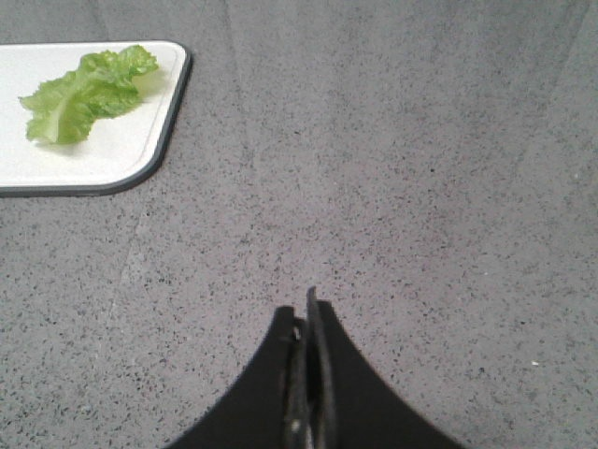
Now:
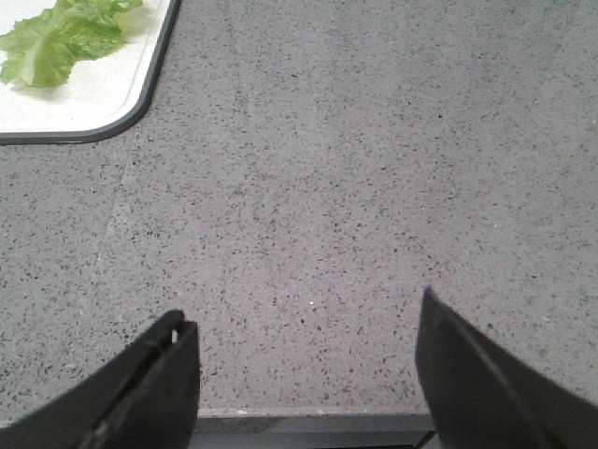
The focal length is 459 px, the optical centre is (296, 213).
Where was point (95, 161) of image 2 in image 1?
[112, 212]
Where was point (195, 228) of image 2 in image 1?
[204, 276]
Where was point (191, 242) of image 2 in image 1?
[200, 289]
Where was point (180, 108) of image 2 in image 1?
[192, 162]
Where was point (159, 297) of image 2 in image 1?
[169, 342]
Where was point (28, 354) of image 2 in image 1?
[46, 396]
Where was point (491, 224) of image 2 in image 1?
[481, 272]
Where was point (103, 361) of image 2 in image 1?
[116, 404]
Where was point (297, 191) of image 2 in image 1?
[300, 240]
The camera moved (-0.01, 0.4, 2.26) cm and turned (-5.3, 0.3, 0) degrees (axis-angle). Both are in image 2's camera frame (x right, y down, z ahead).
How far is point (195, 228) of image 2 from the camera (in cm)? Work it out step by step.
Same point in image 1: (204, 276)
Lens distortion: small
Without the rotation = (204, 276) rotated by (5.3, -0.3, 0) degrees = (202, 233)
Disparity in x = 202 - 195 = 7 px, too small to triangulate
Depth by eye ≈ 30.0 cm
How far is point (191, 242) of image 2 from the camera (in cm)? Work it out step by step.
Same point in image 1: (200, 289)
Lens distortion: small
Without the rotation = (200, 289) rotated by (5.3, -0.3, 0) degrees = (199, 246)
Disparity in x = 199 - 191 = 8 px, too small to triangulate
Depth by eye ≈ 29.3 cm
